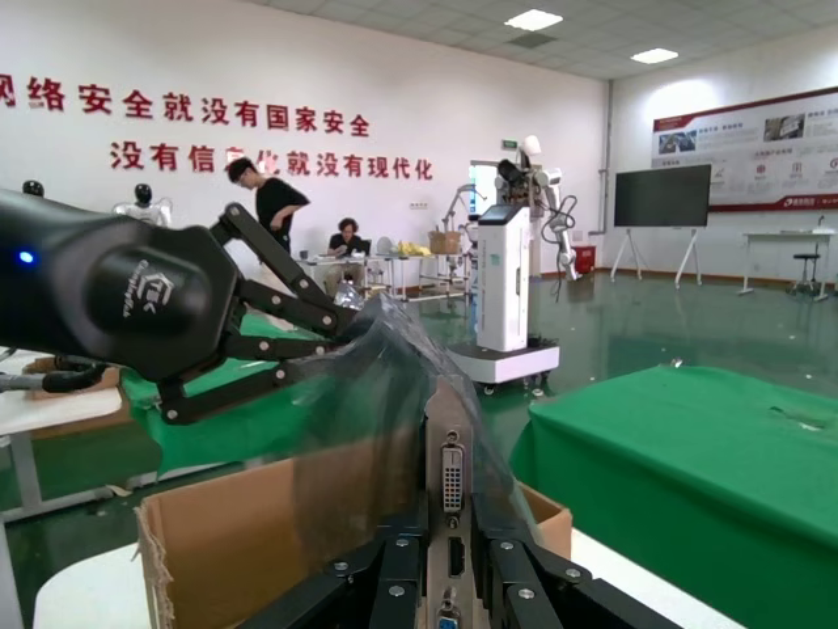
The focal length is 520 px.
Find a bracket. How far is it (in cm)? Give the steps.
Pixel: (452, 459)
Edge pixels: (428, 503), (470, 503)
Size in the image = 470 - 428 = 42 px
Physical size ≈ 1.2 cm
Distance = focal length * physical size / size in the image = 520 * 1.2 / 42 = 14.9 cm
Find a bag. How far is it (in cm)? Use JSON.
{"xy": [381, 395], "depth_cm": 17.3}
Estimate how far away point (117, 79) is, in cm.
470.8
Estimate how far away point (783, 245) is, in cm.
583.1
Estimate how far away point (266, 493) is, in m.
0.515
